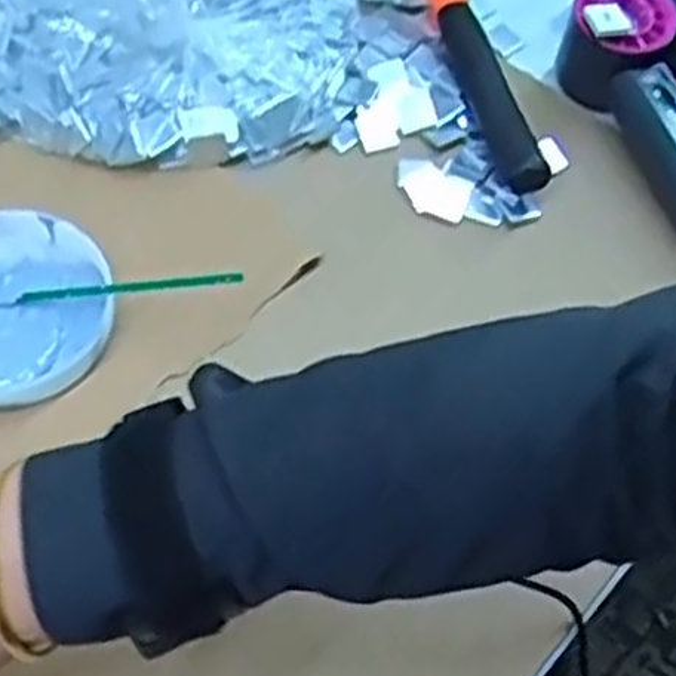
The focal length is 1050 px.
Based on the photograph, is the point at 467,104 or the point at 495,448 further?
the point at 467,104

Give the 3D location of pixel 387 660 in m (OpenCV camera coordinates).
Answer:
(0.021, 0.137, 0.437)

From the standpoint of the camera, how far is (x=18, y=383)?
48.2cm

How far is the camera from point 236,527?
31.1cm

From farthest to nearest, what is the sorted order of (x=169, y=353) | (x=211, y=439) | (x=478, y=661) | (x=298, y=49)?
(x=298, y=49) > (x=169, y=353) > (x=478, y=661) > (x=211, y=439)

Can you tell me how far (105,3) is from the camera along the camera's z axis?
1.862ft

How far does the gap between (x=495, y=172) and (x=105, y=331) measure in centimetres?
22.1

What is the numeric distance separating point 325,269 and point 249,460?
23.3 cm

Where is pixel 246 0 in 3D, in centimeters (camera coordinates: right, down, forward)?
(-5.0, -18.7, 59.5)

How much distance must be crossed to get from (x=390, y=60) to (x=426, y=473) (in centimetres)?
36.0

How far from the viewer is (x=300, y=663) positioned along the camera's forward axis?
43.6 cm

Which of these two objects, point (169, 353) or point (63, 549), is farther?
point (169, 353)

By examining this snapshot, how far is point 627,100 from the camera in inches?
22.65

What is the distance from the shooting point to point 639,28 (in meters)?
0.58

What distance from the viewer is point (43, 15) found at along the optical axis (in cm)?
58.0

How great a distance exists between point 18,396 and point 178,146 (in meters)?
0.16

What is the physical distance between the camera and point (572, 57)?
59.8cm

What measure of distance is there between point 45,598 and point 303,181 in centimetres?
30.4

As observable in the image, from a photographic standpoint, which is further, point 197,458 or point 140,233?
point 140,233

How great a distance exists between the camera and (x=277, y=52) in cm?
57.2

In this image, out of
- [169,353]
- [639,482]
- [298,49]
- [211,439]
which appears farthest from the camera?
[298,49]

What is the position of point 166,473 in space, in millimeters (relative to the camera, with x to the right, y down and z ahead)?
(-52, 41, 317)

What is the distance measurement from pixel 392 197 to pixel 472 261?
5.5 centimetres
